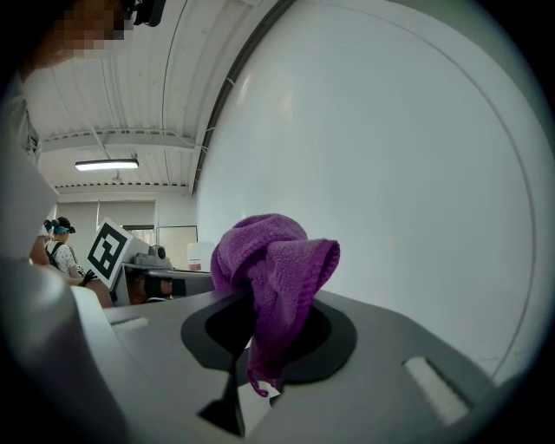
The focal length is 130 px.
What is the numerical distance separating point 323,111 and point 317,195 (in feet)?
0.73

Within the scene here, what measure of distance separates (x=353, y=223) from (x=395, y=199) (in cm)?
8.8

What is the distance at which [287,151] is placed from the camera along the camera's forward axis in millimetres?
382

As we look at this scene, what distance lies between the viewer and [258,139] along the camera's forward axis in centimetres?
52.7

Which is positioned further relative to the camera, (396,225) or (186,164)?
(186,164)

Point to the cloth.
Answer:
(273,261)

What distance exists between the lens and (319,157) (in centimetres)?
29.3

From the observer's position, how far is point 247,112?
636 mm

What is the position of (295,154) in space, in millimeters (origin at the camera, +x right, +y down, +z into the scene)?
(52, -190, 357)

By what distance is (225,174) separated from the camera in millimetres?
927

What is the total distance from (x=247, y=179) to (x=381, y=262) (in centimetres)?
60.0

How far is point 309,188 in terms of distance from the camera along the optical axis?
323 millimetres

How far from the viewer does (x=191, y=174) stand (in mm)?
2461

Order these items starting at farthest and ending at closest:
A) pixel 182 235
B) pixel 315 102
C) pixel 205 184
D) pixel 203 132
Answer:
pixel 182 235 > pixel 205 184 > pixel 203 132 > pixel 315 102

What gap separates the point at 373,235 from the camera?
0.21m

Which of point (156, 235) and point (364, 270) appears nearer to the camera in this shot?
point (364, 270)

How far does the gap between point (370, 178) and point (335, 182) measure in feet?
0.25

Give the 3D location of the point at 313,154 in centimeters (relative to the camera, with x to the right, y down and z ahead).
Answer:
(9.1, -16.5, 30.6)
